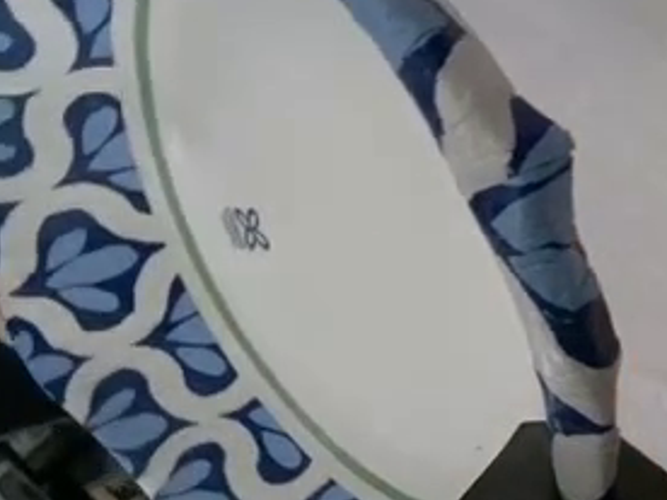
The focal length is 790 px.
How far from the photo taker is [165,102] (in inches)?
7.23

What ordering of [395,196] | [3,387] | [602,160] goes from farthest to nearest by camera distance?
[602,160] > [3,387] > [395,196]

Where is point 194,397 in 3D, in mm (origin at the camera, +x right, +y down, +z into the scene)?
(-33, 36, 199)

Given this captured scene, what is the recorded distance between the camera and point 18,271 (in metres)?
0.195

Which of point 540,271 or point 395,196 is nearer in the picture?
point 540,271

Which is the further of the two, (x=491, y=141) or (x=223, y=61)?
(x=223, y=61)

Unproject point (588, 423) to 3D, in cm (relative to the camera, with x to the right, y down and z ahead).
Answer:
(2.6, 1.8, 7.8)

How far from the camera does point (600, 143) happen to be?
307 millimetres

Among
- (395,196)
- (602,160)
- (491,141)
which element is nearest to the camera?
(491,141)

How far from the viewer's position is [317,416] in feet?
0.636

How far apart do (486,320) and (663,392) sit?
25.0cm

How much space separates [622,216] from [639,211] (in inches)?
0.41

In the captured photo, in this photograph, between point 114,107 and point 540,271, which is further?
point 114,107

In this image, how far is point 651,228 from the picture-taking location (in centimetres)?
30.9

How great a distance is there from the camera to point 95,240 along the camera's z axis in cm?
19.6

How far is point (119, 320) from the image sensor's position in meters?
0.198

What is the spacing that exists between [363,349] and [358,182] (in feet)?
0.129

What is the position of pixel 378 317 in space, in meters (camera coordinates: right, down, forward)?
(0.010, 0.015, 0.174)

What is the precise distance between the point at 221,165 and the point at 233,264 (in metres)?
0.025

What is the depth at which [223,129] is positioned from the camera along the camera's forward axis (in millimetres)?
179

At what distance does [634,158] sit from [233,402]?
0.188 m

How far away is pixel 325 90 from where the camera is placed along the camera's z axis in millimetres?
158

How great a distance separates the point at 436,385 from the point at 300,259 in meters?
0.042
